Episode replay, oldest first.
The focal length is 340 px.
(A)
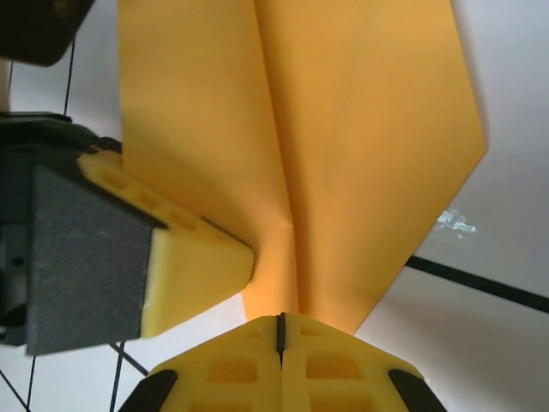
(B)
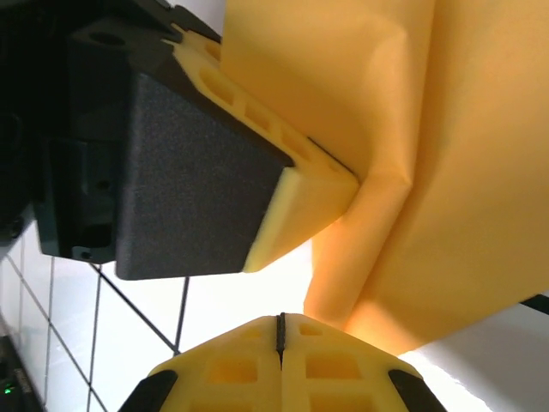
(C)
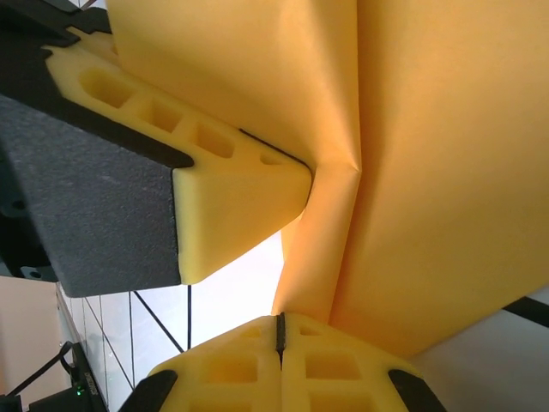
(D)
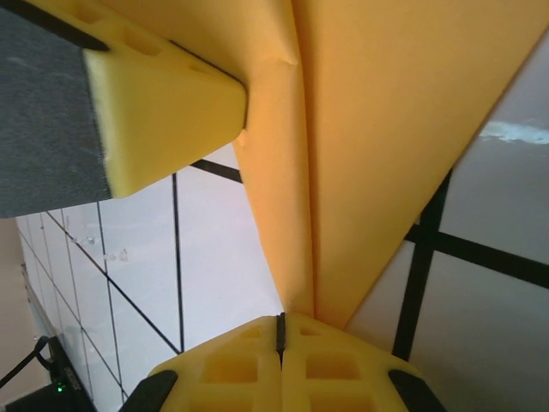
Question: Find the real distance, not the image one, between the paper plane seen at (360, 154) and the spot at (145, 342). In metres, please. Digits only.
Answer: 0.184

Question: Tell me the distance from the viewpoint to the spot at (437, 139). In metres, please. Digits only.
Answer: 0.062

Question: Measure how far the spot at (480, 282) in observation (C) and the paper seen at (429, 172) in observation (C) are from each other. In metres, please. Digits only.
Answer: 0.024

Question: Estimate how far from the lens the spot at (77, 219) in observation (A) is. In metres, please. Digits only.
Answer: 0.087

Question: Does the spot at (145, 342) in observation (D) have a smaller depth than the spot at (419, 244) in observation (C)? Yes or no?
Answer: No.

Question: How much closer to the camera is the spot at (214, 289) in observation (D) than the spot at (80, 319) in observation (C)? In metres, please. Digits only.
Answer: 0.335

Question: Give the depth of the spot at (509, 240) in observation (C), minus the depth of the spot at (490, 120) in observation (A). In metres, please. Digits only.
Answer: -0.032

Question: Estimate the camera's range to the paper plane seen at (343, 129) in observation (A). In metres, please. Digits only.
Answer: 0.115

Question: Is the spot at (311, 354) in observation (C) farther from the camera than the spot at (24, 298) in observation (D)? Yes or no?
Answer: No.

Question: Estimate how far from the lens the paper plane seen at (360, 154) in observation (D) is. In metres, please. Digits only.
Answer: 0.074

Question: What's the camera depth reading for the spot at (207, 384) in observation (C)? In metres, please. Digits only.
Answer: 0.060

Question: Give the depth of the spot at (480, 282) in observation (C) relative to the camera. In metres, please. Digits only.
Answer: 0.065

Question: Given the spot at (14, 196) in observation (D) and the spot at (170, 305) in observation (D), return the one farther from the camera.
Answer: spot at (170, 305) in observation (D)

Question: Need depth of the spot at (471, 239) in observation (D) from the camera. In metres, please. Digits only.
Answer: 0.062

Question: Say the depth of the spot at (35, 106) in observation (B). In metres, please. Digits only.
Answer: 0.063

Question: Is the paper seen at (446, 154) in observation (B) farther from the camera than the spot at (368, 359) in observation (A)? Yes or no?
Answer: Yes.

